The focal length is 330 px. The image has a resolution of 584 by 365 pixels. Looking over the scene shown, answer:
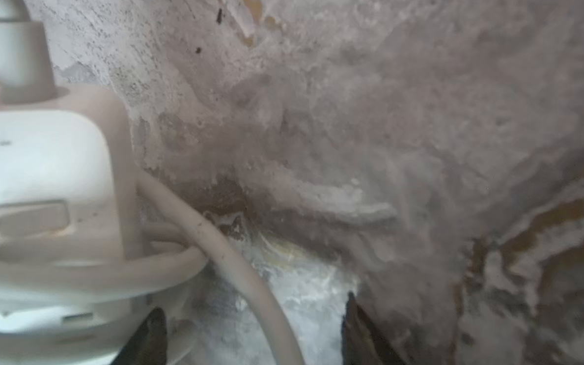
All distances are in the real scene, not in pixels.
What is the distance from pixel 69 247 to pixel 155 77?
3.10 inches

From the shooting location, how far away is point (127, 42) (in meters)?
0.136

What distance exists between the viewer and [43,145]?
66 millimetres

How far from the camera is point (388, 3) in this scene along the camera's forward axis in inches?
3.04

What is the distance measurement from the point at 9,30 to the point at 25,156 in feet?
0.088

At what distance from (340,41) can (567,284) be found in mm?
68

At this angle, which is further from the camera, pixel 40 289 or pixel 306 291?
pixel 306 291

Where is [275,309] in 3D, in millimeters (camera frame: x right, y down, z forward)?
(-5, 29, 88)

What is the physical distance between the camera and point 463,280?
85mm

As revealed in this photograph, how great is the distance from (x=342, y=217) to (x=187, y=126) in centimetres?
7.0

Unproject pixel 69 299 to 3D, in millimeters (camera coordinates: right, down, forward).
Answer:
(-50, 24, 73)

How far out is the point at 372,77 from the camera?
84mm

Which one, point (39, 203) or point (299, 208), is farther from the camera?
point (299, 208)

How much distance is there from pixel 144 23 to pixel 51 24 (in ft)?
0.313

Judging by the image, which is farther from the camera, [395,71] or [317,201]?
[317,201]

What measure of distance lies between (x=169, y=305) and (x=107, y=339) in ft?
0.069

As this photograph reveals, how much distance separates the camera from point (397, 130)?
3.31 inches

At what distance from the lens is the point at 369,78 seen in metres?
0.084

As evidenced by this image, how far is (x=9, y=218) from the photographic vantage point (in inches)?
2.73

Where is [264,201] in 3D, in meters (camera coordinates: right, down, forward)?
(-0.010, 0.006, 0.114)

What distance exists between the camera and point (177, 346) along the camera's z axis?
10.7cm
